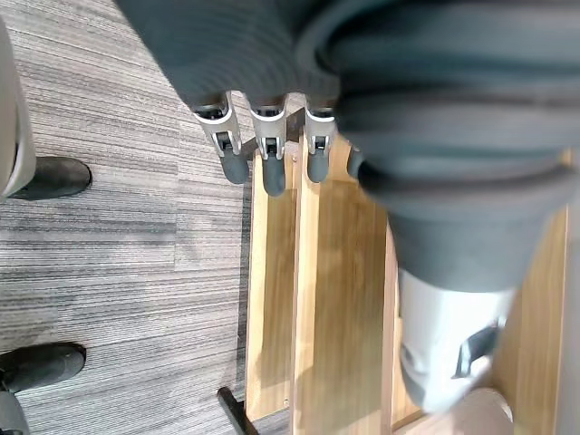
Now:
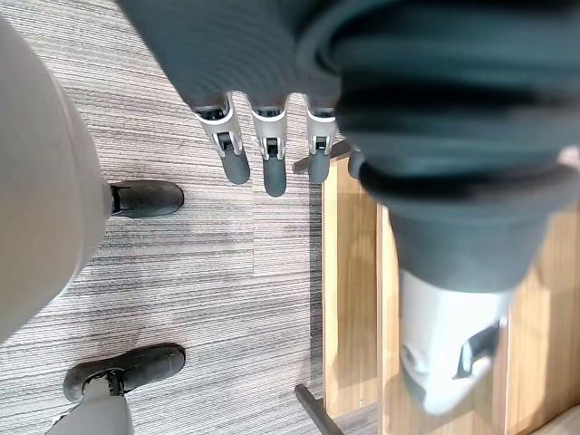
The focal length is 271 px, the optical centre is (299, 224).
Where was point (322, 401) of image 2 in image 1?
[243, 403]
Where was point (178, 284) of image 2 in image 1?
[79, 275]
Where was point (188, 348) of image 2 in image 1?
[89, 348]
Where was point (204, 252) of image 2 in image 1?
[114, 241]
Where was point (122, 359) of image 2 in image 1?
[5, 358]
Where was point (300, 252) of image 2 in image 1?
[230, 247]
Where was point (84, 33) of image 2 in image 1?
out of view
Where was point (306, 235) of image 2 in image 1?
[238, 229]
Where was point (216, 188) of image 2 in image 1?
[132, 172]
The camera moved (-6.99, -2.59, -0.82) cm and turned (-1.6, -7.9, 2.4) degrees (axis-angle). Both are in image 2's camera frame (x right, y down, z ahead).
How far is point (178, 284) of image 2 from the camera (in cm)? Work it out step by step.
In image 1: (79, 275)
Lens distortion: small
Without the rotation = (79, 275) rotated by (1.6, 7.9, -2.4) degrees = (138, 270)
Shift in x = 138 - 178 = -40 px
Pixels from centre = 138 - 299 = -161 px
Depth = (focal length × move right - pixels from centre × move ahead) / shift = (271 × (-6.99) - (-161) × (-0.82)) / (-40) = (-1894.29 - 132.02) / (-40) = -2026.31 / (-40) = 50.7 cm
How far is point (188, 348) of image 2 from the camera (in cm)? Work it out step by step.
In image 1: (89, 348)
Lens distortion: small
Without the rotation = (89, 348) rotated by (1.6, 7.9, -2.4) degrees = (150, 336)
Shift in x = 150 - 188 = -38 px
Pixels from centre = 150 - 299 = -149 px
Depth = (focal length × move right - pixels from centre × move ahead) / shift = (271 × (-6.99) - (-149) × (-0.82)) / (-38) = (-1894.29 - 122.18) / (-38) = -2016.47 / (-38) = 53.1 cm
